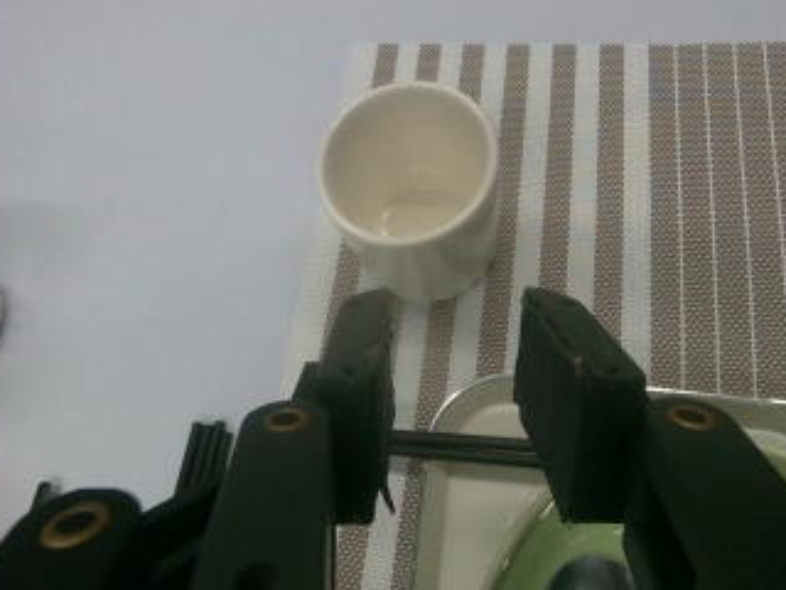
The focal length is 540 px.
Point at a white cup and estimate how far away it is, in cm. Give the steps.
Position in the image: (408, 151)
Edge pixels: (407, 84), (407, 298)
Span in pixels = 298 - 84 = 214 px
True span ≈ 8.4 cm
Distance from the camera = focal length × true span / span in pixels = 540 × 8.4 / 214 = 21.2 cm
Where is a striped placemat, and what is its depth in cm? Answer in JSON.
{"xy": [713, 190], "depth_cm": 22.9}
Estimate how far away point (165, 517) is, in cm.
6.2
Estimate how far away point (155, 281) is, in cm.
25.8
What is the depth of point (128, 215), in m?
0.274
